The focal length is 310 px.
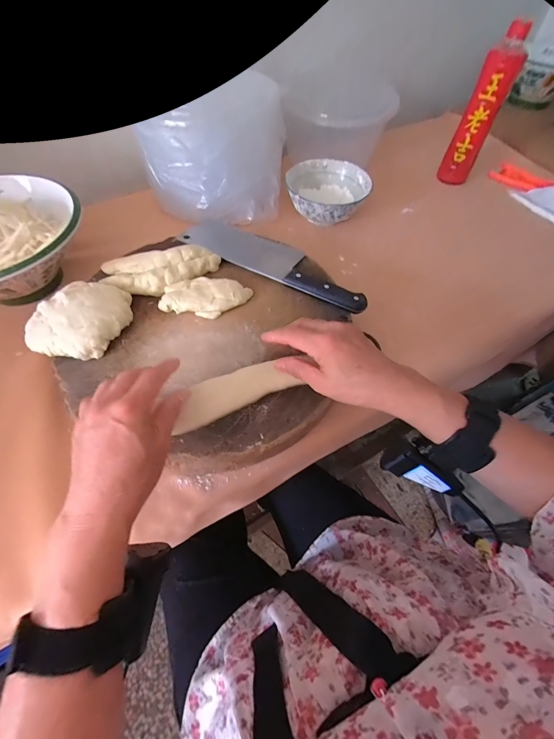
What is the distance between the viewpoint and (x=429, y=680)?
0.182m

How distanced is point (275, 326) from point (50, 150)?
1.780ft

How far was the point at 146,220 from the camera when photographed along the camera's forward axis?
593 mm

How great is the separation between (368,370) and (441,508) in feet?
2.981

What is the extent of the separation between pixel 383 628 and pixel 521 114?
1.162 meters

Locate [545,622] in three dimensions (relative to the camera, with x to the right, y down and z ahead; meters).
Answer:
(0.168, 0.158, 0.193)

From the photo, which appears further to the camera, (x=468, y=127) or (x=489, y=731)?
(x=468, y=127)

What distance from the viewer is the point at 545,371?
2.711 ft

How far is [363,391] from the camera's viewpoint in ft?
0.906

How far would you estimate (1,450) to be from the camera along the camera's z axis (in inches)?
13.32

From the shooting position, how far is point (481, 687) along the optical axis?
6.67 inches

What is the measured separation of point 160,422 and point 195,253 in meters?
0.262

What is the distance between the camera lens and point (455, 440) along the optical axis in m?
0.270

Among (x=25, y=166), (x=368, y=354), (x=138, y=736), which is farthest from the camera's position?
(x=138, y=736)

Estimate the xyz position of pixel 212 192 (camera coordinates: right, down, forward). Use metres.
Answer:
(-0.105, -0.287, 0.501)

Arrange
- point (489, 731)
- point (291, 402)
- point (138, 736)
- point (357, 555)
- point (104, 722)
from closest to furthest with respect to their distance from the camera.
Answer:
point (489, 731)
point (104, 722)
point (291, 402)
point (357, 555)
point (138, 736)

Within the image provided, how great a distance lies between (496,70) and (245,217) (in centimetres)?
48.7

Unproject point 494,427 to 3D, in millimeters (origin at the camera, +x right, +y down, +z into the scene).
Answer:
(186, 50, 264)

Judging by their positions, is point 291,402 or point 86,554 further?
point 291,402

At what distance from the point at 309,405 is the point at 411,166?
695mm

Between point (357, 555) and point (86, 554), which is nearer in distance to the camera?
point (86, 554)

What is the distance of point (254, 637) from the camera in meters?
0.331

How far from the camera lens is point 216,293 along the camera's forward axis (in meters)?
0.391
